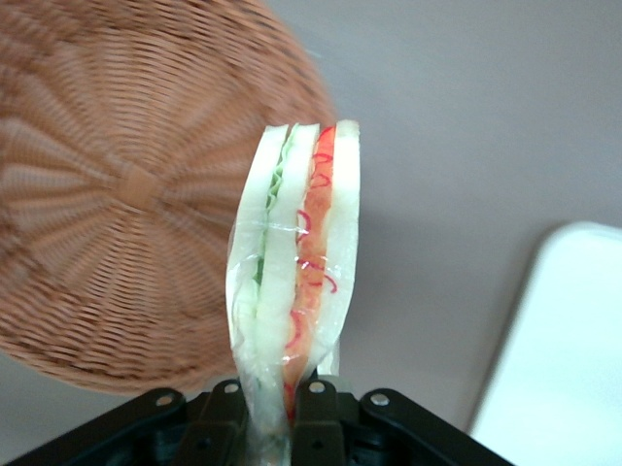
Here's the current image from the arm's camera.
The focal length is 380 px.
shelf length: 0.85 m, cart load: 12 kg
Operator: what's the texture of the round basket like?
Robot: woven, like wicker
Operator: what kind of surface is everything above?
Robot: a plain grey surface
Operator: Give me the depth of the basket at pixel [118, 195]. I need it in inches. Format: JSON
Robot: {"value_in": 11.1}
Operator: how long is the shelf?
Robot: 0.85 m
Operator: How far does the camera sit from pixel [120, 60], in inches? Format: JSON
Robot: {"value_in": 10.2}
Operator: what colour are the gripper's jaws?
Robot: the gripper's jaws are black.
